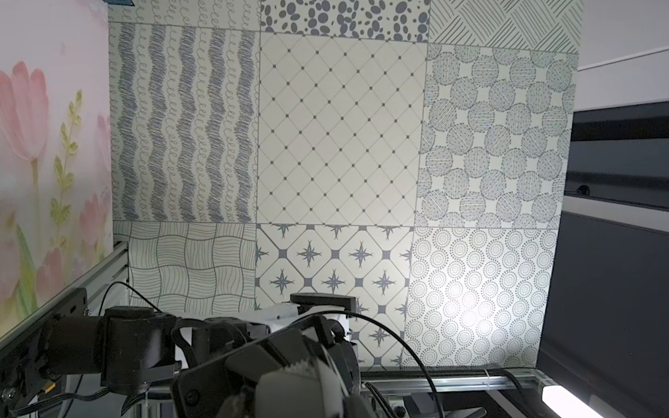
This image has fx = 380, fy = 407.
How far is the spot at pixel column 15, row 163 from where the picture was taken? 0.363 m.
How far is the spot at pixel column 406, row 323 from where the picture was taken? 0.888 m.
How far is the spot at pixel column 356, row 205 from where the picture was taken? 0.818 m.
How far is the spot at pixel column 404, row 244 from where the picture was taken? 0.854 m.
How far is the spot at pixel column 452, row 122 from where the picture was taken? 0.835 m.
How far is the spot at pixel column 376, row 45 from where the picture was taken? 0.780 m.
